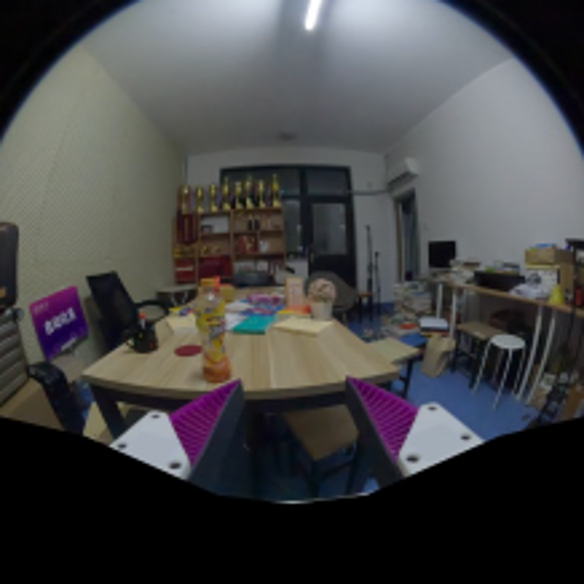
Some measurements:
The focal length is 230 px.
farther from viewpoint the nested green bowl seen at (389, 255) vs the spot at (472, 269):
nested green bowl not visible
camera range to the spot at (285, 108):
251 centimeters
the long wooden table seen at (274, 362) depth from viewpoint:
58 centimeters
